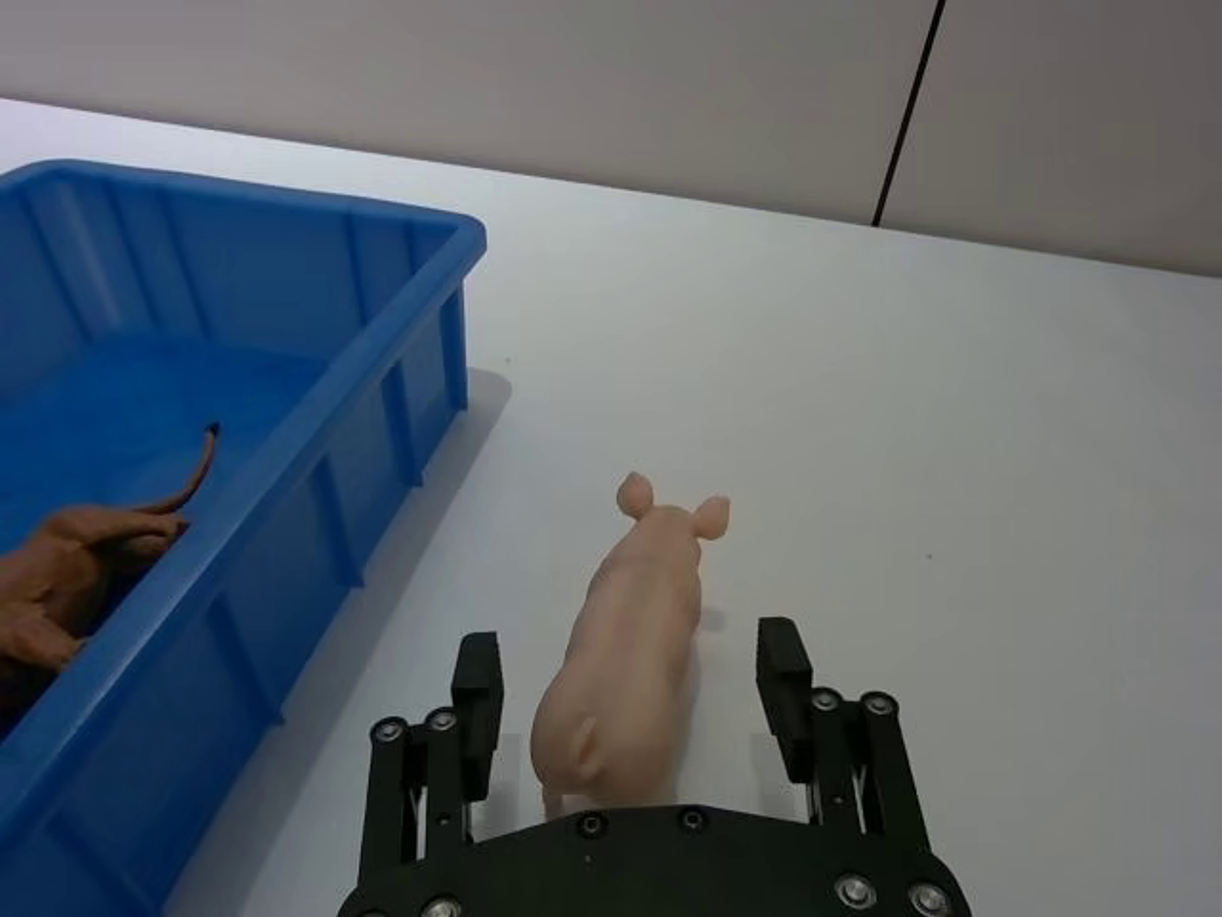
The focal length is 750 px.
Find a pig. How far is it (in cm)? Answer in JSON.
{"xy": [648, 574], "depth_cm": 17.9}
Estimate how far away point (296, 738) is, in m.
0.192
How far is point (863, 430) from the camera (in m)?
0.302
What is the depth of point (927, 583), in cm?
24.4
